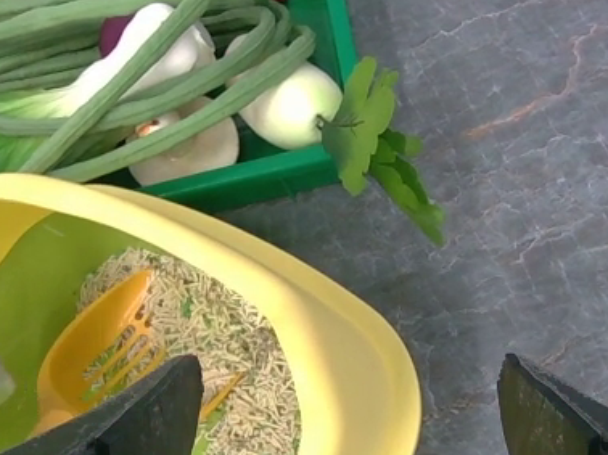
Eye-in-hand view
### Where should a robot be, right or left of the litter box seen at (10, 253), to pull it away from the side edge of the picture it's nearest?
Right

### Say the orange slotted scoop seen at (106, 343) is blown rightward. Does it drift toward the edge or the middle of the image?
The middle

